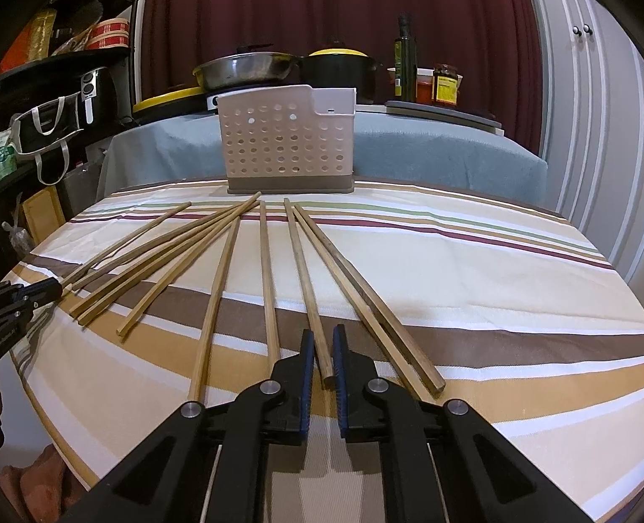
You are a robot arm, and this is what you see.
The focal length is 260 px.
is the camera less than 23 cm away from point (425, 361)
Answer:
Yes
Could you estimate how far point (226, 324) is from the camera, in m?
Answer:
About 0.144 m
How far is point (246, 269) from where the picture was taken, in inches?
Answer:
About 7.6 in
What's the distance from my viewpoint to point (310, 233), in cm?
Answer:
About 23.6 cm
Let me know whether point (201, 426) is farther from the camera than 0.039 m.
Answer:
Yes
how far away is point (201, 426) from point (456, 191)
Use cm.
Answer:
About 43.0 cm
